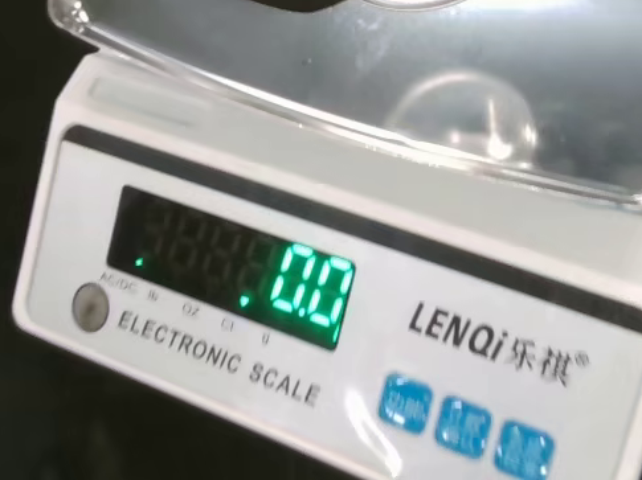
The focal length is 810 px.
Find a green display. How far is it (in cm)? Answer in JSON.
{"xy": [278, 282], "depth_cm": 22.4}
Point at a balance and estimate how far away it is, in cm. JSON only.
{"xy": [392, 229], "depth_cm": 21.3}
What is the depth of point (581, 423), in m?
0.197
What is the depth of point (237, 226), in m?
0.228
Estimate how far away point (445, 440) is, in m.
0.207
